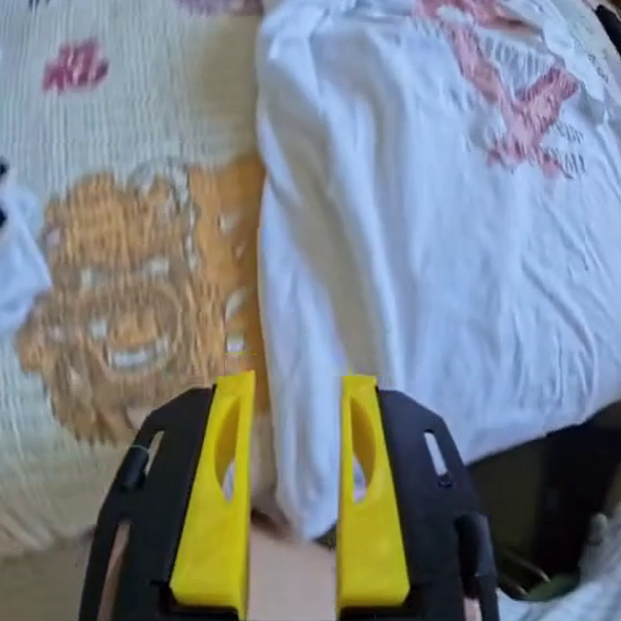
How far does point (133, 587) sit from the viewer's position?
0.168 feet

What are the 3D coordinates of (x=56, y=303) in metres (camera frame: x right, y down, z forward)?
(-0.139, -0.008, 0.177)

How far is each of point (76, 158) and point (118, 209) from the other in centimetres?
4.3

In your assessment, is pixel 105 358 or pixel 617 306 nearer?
pixel 105 358

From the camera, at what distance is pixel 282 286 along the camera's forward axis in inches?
8.49

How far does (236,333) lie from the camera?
0.209 meters

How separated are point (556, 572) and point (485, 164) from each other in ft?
1.654

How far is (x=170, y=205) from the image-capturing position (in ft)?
0.673

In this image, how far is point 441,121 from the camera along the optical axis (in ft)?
0.883

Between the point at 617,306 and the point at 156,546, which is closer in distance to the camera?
the point at 156,546

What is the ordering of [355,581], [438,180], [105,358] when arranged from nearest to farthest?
[355,581] → [105,358] → [438,180]

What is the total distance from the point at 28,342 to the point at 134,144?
0.420ft

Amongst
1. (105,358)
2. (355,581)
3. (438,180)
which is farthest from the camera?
(438,180)

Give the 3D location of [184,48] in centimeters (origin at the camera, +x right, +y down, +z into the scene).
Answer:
(-8.1, -18.0, 21.3)

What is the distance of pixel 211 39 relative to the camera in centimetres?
22.0

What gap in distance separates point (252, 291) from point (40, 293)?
0.121m

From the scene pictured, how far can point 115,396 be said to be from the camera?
0.181 m

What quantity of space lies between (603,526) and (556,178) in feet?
1.447

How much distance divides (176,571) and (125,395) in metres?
0.149

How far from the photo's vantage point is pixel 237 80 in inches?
8.85

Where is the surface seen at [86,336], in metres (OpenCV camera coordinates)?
(-0.122, 0.011, 0.181)

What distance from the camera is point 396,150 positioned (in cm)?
25.1
